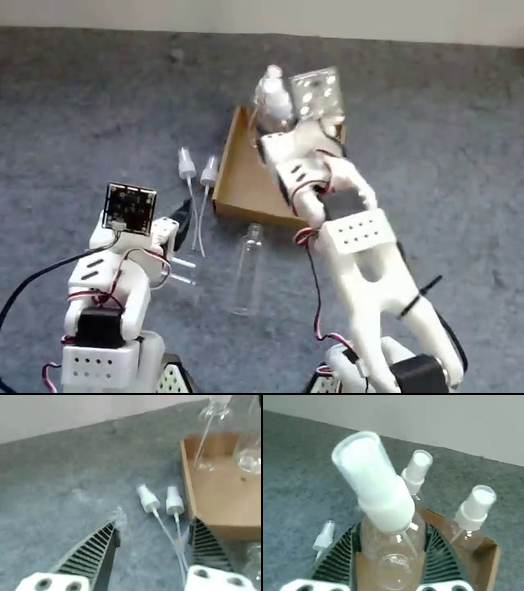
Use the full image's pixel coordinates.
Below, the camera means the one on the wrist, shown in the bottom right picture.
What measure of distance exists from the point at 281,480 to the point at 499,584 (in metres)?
0.379

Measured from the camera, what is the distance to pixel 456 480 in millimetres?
330

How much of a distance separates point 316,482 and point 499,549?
0.302 metres

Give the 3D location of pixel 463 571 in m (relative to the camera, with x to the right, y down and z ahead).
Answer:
(0.030, 0.035, 0.083)

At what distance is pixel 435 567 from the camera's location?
0.284ft

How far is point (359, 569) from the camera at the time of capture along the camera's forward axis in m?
0.236

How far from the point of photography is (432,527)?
11.6 centimetres

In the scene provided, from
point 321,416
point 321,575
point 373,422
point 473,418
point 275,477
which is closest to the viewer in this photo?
point 321,575

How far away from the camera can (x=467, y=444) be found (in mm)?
359

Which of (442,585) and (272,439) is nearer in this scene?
(442,585)

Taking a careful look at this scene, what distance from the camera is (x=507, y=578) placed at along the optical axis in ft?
0.754

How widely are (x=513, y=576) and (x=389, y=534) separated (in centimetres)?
21.6

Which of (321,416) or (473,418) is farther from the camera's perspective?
(321,416)

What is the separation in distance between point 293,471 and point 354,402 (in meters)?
0.185

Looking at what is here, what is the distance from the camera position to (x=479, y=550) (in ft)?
0.788

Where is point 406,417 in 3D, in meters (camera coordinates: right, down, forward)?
(0.016, -0.149, 0.364)

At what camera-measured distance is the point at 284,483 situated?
33.2 cm
